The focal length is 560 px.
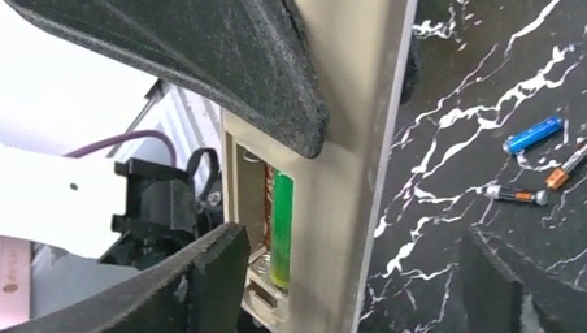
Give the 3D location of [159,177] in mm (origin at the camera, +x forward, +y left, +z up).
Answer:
(475, 106, -9)

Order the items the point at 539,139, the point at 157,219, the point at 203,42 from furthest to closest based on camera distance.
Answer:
the point at 157,219 → the point at 539,139 → the point at 203,42

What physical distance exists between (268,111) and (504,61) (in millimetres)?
358

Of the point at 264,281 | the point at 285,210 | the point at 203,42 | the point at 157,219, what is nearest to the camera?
the point at 203,42

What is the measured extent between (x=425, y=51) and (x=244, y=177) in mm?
371

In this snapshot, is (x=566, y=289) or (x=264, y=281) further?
(x=264, y=281)

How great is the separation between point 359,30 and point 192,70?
1.52 inches

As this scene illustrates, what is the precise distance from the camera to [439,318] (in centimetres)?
39.4

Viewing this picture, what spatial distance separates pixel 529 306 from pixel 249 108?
65 mm

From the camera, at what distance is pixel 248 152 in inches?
5.64

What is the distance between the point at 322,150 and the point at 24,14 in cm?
7.1

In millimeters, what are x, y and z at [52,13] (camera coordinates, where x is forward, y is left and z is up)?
(131, 52, 33)

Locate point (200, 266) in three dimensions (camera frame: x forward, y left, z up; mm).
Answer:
(111, 17, -19)

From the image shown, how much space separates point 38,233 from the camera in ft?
1.410

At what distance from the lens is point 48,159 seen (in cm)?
43.3

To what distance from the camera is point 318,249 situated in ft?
0.462

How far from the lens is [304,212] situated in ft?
0.445

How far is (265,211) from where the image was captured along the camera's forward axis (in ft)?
0.509

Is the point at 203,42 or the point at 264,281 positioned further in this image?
the point at 264,281

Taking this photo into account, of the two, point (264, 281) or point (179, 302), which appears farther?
point (264, 281)

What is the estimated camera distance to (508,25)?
428 millimetres

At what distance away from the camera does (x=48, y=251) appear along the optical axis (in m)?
0.865

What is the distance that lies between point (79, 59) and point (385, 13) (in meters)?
0.689
